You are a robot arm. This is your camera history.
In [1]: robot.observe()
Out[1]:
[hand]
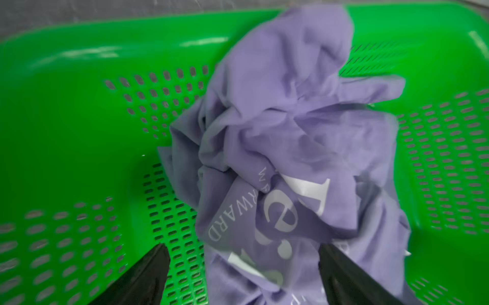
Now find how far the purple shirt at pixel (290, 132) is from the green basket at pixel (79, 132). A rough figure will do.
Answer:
About 14 cm.
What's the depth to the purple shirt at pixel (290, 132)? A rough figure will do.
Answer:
About 13 cm.
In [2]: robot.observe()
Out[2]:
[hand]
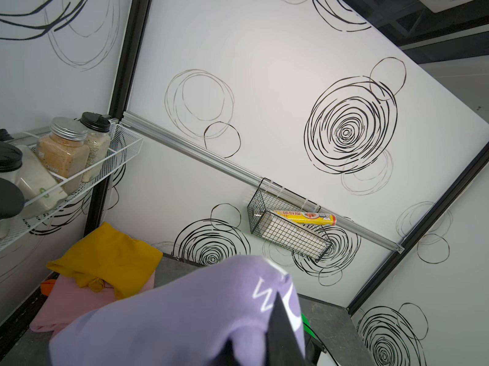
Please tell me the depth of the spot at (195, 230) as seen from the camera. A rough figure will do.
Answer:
About 81 cm.
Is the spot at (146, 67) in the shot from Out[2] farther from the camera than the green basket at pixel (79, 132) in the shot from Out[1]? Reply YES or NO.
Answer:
YES.
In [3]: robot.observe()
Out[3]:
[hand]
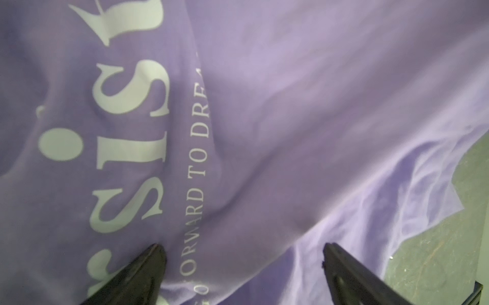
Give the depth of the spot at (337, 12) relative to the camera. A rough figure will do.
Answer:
About 10 cm.
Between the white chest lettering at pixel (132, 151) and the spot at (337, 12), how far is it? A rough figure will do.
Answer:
About 13 cm.
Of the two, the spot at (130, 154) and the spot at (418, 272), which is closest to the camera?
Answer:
The spot at (130, 154).
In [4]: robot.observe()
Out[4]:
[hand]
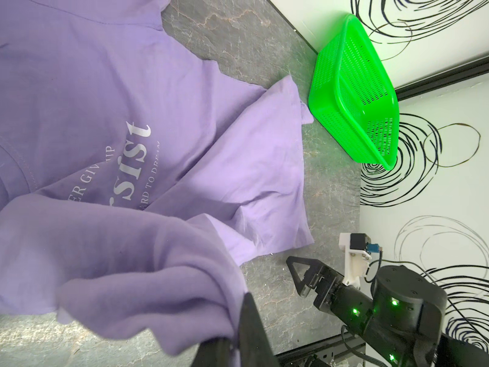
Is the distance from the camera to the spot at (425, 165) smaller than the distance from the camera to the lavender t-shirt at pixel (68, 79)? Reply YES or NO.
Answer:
NO.
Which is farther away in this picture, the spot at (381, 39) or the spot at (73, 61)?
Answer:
The spot at (381, 39).
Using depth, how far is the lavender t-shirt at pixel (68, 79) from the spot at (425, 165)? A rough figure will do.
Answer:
About 87 cm.
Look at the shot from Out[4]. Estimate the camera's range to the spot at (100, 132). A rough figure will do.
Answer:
About 25 cm.
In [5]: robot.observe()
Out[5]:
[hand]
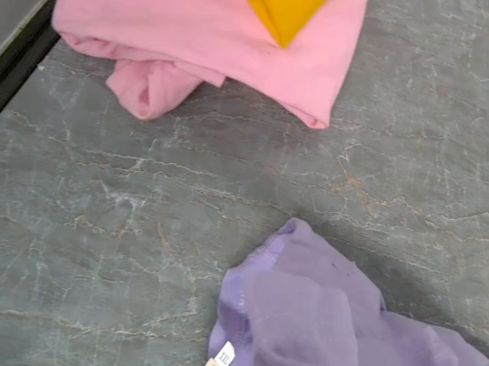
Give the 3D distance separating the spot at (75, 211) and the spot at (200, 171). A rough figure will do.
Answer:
About 9 cm.
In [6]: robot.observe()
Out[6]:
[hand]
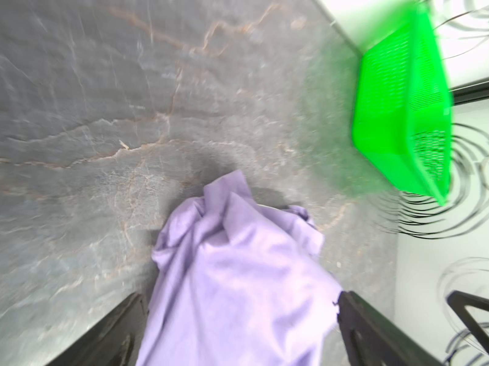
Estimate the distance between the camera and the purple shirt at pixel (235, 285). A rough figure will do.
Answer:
About 18 cm.
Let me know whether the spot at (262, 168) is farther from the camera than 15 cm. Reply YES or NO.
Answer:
YES.
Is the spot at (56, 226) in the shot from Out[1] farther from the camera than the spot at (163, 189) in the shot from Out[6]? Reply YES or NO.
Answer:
NO.
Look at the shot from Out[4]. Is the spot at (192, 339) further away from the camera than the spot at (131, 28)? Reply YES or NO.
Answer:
NO.
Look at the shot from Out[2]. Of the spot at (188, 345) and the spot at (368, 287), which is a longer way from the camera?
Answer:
The spot at (368, 287).
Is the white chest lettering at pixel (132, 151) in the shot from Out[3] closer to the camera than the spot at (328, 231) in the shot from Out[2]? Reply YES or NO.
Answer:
YES.
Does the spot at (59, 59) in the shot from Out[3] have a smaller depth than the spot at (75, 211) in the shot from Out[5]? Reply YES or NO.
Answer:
YES.
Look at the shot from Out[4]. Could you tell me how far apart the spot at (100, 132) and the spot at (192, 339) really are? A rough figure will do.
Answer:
About 26 cm.
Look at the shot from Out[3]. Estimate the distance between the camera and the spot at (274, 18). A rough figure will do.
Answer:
About 9 cm.
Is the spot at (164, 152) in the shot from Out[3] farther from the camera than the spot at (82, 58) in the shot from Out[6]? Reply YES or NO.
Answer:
NO.
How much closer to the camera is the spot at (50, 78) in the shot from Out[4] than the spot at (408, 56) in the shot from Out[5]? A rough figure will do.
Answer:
15 cm.
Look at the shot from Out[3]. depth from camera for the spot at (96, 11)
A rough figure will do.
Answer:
About 7 cm.
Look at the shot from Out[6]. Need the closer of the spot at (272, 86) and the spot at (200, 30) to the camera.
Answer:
The spot at (200, 30).
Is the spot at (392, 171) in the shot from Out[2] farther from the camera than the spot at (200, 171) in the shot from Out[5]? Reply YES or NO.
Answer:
YES.
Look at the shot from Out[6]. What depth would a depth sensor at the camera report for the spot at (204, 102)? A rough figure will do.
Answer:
About 20 cm.
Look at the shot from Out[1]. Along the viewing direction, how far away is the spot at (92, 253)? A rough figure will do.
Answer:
About 11 cm.
